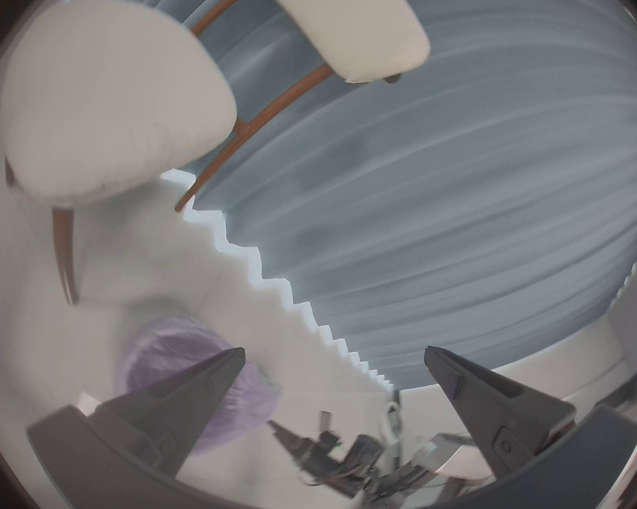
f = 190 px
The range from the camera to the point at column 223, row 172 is 19.9 inches.
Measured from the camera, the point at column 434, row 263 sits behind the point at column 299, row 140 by 7.9 inches.
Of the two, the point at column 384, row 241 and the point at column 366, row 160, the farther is the point at column 384, row 241.
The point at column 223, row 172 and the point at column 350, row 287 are 25.0 inches apart.
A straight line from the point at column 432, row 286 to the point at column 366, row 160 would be 23.8 inches long.
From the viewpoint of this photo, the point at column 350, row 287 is 31.8 inches away.
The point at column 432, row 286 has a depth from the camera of 29.4 inches.
